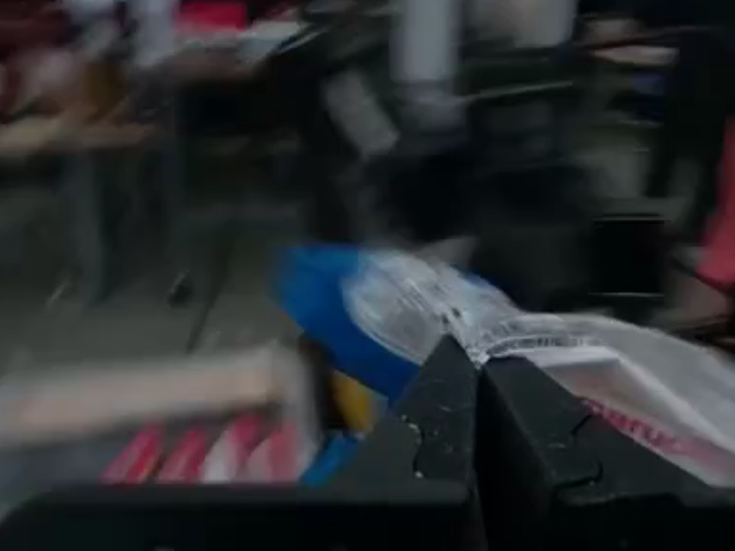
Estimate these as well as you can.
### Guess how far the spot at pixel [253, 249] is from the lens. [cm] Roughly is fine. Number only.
294

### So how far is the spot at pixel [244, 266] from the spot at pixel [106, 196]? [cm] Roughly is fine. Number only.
63

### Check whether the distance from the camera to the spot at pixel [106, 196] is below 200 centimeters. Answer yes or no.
No.

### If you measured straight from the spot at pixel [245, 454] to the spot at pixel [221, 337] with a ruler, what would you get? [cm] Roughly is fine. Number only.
187

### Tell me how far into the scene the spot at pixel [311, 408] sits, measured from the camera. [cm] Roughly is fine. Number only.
53

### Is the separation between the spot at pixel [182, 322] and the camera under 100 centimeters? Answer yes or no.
No.

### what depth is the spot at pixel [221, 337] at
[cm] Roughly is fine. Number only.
234

